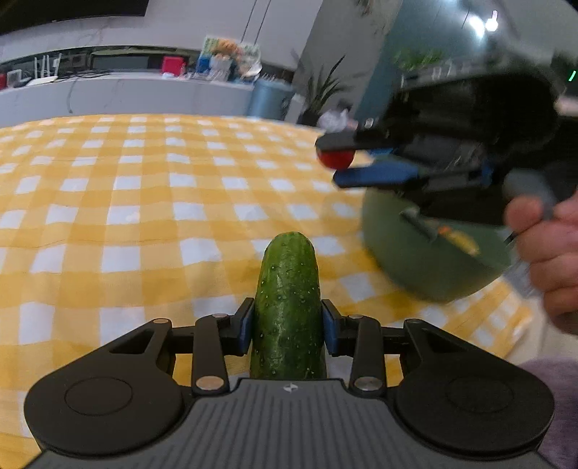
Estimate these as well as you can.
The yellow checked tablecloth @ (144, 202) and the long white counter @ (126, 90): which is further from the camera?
The long white counter.
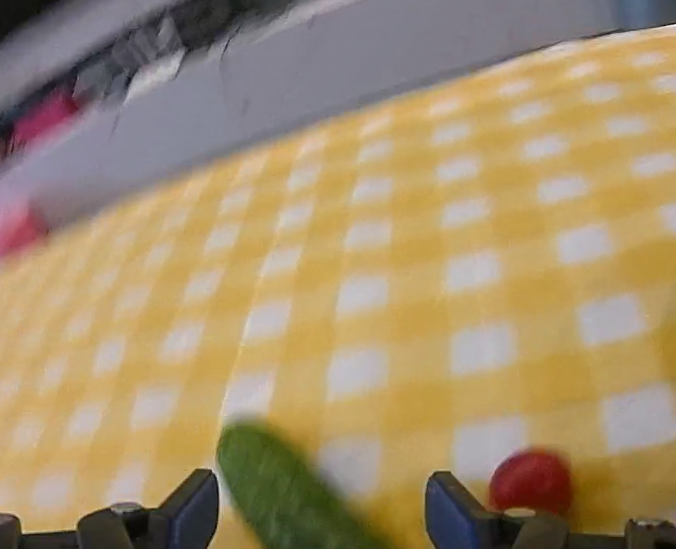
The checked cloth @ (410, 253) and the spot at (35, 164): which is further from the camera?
The spot at (35, 164).
